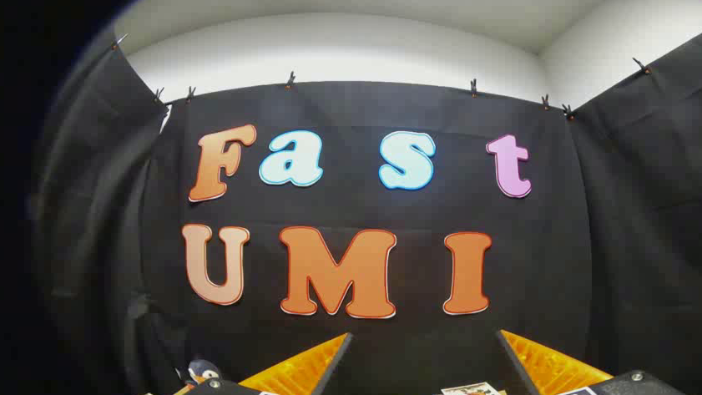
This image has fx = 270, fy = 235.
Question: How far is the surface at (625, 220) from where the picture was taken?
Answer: 27.5 inches

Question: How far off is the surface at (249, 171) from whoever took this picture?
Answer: 38.3 inches

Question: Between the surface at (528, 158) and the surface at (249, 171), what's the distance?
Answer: 44.1 inches

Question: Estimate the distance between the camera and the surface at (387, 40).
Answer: 70.5 inches

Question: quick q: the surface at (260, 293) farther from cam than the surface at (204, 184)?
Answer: No

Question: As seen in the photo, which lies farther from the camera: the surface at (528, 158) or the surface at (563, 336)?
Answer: The surface at (528, 158)

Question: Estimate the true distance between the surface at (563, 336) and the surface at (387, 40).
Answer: 93.9 inches

